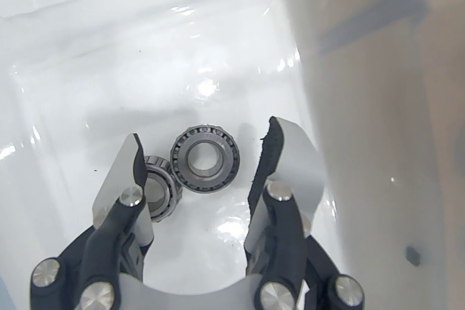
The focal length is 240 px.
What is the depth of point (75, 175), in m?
0.14
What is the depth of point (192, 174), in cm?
13.2
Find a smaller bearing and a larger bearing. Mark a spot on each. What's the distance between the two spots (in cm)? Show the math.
Smaller bearing: at (157, 188), depth ≈ 13.0 cm
Larger bearing: at (205, 160), depth ≈ 13.8 cm
Gap in the image plane ≈ 3.0 cm
Depth gap = 13.8 - 13.0 = 0.8 cm
Straight-line distance = sqrt(gap in the image plane^2 + depth gap^2) = sqrt(3.0^2 + 0.8^2) = 3.1 cm
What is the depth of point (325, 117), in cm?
13.8
